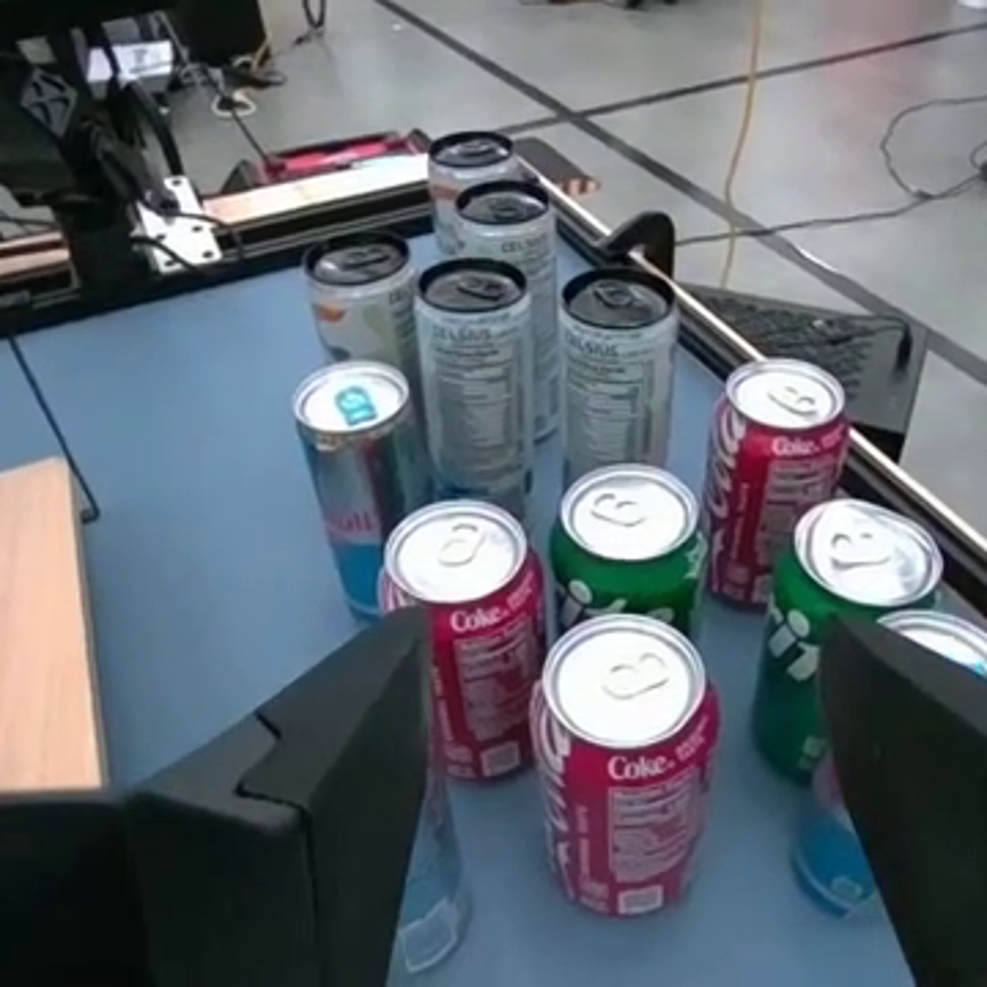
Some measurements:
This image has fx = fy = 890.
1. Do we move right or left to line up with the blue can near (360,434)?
left
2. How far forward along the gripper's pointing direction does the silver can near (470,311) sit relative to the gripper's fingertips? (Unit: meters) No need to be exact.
0.32 meters
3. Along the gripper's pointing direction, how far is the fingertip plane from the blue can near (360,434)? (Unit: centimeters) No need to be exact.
27 centimeters
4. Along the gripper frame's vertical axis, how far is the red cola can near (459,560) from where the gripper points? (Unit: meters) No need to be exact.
0.09 meters down
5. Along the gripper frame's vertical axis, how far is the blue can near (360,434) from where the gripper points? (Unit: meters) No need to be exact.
0.05 meters down
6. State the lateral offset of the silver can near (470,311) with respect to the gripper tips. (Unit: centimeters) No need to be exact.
6 centimeters left
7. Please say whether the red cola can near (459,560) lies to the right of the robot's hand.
no
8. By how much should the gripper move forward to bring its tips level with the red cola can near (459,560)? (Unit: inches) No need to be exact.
8 inches
